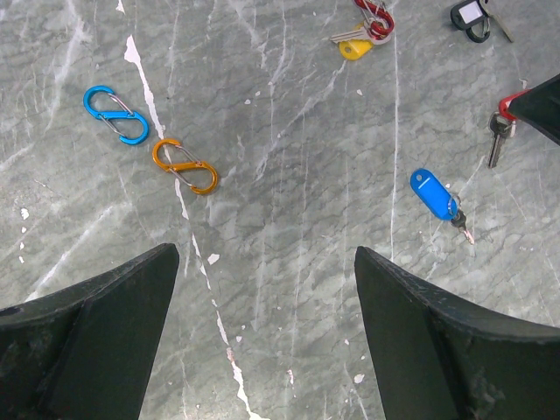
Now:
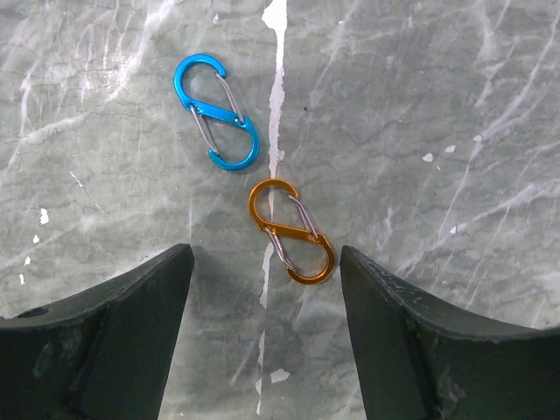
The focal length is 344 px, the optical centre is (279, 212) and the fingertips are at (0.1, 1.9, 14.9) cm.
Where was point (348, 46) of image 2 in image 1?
[179, 59]
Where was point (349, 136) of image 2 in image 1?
[198, 104]
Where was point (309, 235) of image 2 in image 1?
[196, 164]
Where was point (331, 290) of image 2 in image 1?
[223, 194]
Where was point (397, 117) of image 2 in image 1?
[221, 86]
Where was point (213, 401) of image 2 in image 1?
[178, 291]
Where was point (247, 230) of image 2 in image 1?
[159, 176]
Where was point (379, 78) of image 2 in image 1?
[202, 69]
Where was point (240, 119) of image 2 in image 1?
[131, 113]
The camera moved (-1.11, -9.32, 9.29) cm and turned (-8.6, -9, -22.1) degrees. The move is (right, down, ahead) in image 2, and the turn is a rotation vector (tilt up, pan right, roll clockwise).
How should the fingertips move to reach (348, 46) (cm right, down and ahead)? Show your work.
Same point in image 1: (179, 59)
Lens distortion: small
With the camera's turn undone = (179, 59) rotated by (8.6, 9, 22.1) degrees = (307, -22)
Shift in y = -22 − 46 = -68 px
Pixels from centre = -22 − 212 = -234 px
Depth = (focal length × move down − pixels from centre × move ahead) / shift = (344 × (-9.32) − (-234) × 9.29) / (-68) = (-3206.08 − (-2173.86)) / (-68) = -1032.22 / (-68) = 15.2 cm
Right of the camera = (x − centre x) × depth / focal length = (348 − 279) × 15.2 / 344 = 3.0 cm
Down from the camera = (y − centre y) × depth / focal length = (46 − 212) × 15.2 / 344 = -7.3 cm
From the fingertips = (right, down, depth) − fingertips = (3.0, -7.3, 15.2) − (0.1, 1.9, 14.9) = (2.9, -9.2, 0.3) cm
If I closed now, would that point be between the fingertips? no
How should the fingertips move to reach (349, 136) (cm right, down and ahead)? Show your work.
Same point in image 1: (198, 104)
Lens distortion: small
With the camera's turn undone = (198, 104) rotated by (8.6, 9, 22.1) degrees = (307, 33)
Shift in y = 33 − 136 = -103 px
Pixels from centre = 33 − 212 = -179 px
Depth = (focal length × move down − pixels from centre × move ahead) / shift = (344 × (-9.32) − (-179) × 9.29) / (-103) = (-3206.08 − (-1662.91)) / (-103) = -1543.17 / (-103) = 15.0 cm
Right of the camera = (x − centre x) × depth / focal length = (349 − 279) × 15.0 / 344 = 3.1 cm
Down from the camera = (y − centre y) × depth / focal length = (136 − 212) × 15.0 / 344 = -3.3 cm
From the fingertips = (right, down, depth) − fingertips = (3.1, -3.3, 15.0) − (0.1, 1.9, 14.9) = (3.0, -5.2, 0.1) cm
If I closed now, would that point be between the fingertips? no
